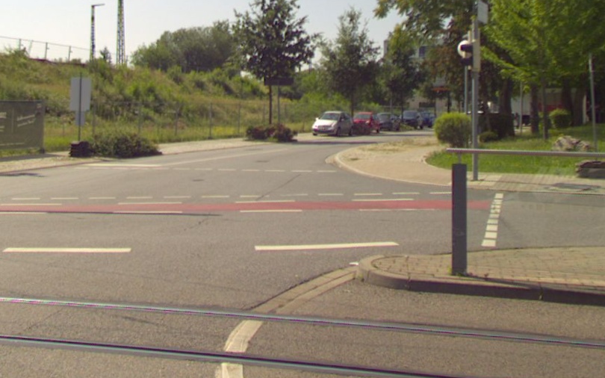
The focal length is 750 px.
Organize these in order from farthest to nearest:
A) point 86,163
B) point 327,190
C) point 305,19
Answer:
point 305,19, point 86,163, point 327,190

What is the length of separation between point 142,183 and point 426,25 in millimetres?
18202

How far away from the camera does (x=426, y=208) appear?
11980 mm

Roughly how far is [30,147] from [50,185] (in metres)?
11.2

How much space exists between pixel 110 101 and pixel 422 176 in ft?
120

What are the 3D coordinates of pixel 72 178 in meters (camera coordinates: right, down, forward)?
(-5.91, -0.23, 18.78)

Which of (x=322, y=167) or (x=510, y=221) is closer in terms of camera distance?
(x=510, y=221)

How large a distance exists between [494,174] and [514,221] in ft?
22.3

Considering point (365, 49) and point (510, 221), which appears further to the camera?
point (365, 49)

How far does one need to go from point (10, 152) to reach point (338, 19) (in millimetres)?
32465

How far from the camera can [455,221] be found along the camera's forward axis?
34.0 ft

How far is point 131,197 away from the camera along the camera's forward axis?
13599mm

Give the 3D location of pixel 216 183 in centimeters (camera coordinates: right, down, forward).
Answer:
(-192, -11, 1666)

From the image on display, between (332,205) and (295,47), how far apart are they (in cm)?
2788

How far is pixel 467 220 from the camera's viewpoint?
10580mm

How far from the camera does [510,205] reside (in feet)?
41.6

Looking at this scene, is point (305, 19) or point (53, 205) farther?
point (305, 19)

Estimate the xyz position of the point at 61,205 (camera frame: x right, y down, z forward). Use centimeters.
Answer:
(-406, 30, 1228)

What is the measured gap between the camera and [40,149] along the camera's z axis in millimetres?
27599

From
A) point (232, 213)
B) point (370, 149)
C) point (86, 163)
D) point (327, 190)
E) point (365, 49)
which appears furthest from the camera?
point (365, 49)

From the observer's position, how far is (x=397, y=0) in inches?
1244

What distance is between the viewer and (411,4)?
101ft

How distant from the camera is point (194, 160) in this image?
2595cm
